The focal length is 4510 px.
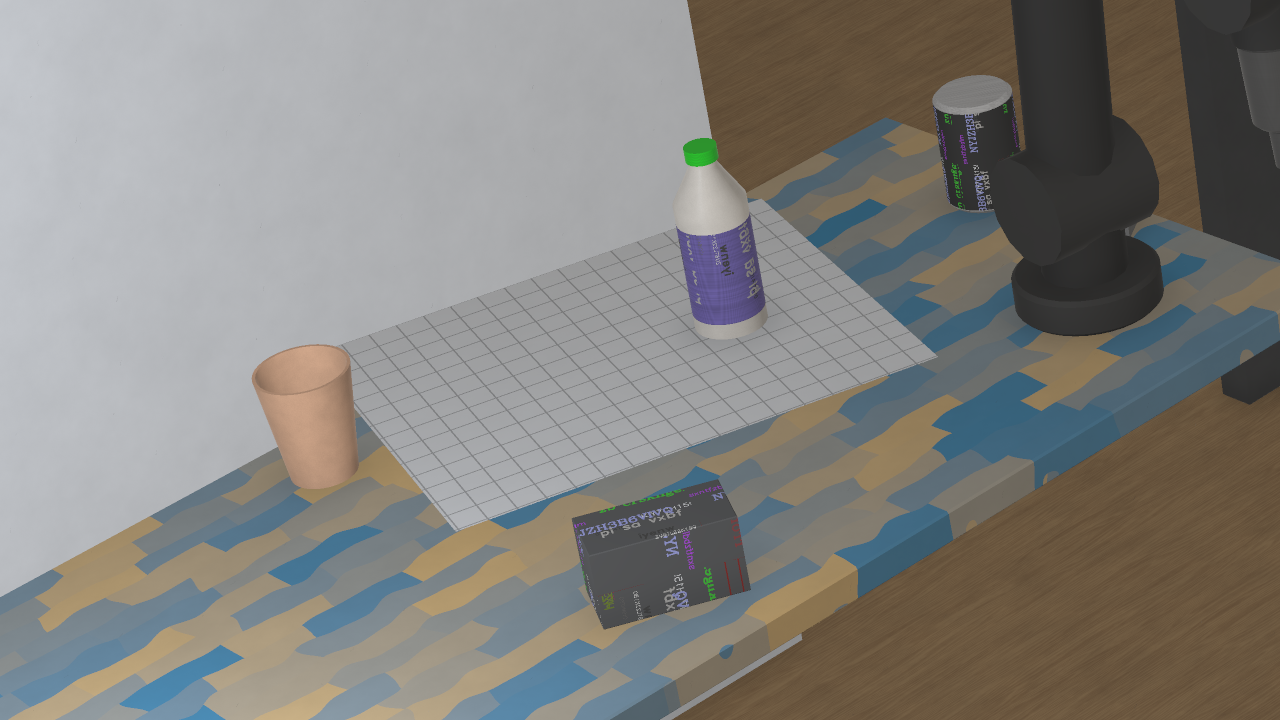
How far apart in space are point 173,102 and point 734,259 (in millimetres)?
579

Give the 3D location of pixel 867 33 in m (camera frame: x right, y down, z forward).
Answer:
(0.317, -0.455, 6.297)

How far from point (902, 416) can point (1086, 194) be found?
25.0 centimetres

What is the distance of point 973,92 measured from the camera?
4158 mm

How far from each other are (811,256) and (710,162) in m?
0.21

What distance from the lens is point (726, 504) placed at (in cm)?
366.7

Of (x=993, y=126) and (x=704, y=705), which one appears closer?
(x=993, y=126)

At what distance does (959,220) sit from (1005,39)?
2.06m

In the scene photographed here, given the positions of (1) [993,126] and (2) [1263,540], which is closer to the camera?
(1) [993,126]

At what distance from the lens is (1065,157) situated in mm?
3893

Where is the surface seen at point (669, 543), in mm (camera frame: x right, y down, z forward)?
(24, 148, 3645)

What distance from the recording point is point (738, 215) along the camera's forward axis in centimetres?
400.8

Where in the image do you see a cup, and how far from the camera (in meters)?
(311, 412), 3.899 meters

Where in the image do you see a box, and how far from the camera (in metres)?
[661, 554], 3.648 metres

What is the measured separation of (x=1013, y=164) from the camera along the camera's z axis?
3.91 meters

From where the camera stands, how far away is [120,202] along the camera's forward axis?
13.842 ft

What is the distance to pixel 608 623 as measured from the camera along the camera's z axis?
3.67 meters

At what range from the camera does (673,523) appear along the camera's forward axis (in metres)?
3.65
